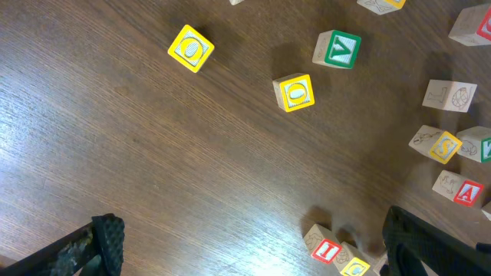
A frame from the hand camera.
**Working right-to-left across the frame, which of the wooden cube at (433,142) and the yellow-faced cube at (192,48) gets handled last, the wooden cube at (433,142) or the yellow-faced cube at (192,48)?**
the yellow-faced cube

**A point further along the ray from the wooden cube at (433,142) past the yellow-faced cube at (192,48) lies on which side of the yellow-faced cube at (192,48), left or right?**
left

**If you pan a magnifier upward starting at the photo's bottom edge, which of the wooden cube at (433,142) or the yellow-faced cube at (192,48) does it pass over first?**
the wooden cube

